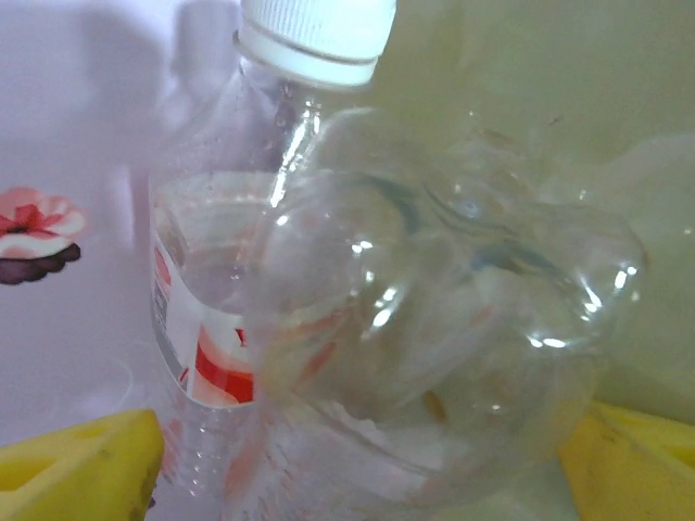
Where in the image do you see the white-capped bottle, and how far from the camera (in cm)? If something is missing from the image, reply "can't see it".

column 206, row 282, 10.6 cm

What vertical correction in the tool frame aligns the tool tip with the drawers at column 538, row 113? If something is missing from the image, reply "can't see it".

can't see it

